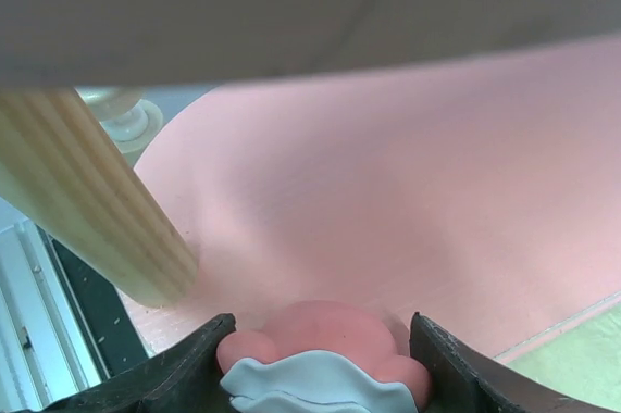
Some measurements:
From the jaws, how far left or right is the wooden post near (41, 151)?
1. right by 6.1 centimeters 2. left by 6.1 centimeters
2
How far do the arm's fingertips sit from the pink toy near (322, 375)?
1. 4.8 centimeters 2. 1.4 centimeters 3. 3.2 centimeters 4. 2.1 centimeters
1
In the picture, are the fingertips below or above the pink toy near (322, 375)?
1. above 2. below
1
